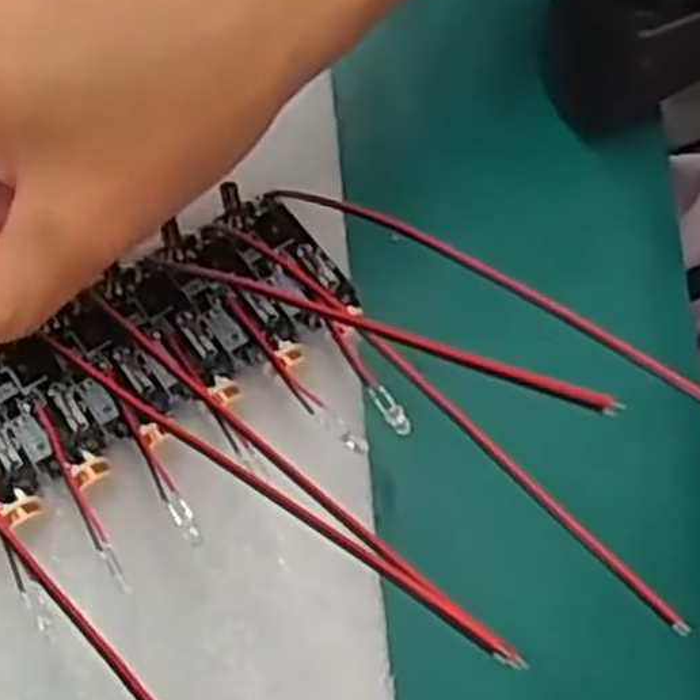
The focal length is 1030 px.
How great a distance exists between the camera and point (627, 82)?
0.27m

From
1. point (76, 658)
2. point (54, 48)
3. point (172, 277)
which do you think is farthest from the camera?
point (172, 277)

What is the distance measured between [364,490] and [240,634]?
0.130 feet

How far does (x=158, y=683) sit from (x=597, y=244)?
14.7 cm

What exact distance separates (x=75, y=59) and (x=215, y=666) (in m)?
0.11

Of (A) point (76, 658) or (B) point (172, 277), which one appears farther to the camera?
(B) point (172, 277)

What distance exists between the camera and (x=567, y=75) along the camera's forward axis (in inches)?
10.63

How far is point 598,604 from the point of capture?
23.9 centimetres

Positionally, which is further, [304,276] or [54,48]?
[304,276]

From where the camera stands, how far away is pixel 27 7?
0.540 ft

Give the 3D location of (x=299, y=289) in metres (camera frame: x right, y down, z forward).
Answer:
(-0.012, -0.013, 0.227)

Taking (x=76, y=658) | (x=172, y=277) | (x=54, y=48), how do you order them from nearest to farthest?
1. (x=54, y=48)
2. (x=76, y=658)
3. (x=172, y=277)

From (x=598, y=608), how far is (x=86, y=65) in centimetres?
16.1

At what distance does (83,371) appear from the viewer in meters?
0.21

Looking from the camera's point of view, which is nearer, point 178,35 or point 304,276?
point 178,35

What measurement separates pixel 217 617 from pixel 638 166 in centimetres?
15.3

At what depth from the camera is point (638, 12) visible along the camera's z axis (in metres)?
0.25

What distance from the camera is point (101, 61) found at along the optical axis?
0.17 m

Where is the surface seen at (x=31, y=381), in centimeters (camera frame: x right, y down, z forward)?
(-6.7, 0.7, 20.9)

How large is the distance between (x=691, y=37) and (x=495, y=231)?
6.0cm

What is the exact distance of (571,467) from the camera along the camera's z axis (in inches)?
9.92

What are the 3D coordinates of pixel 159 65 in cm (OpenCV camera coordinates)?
(-3.2, -4.7, 17.0)

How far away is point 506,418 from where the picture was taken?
254 mm
